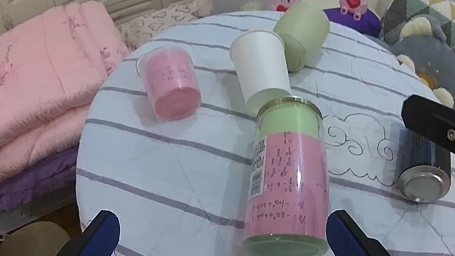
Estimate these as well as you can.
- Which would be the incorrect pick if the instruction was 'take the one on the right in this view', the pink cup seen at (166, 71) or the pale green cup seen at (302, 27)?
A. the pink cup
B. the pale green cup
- A
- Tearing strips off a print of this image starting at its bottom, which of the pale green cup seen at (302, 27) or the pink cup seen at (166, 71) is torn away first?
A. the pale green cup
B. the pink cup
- B
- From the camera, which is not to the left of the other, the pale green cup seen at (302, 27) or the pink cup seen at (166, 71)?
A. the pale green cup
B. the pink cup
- A
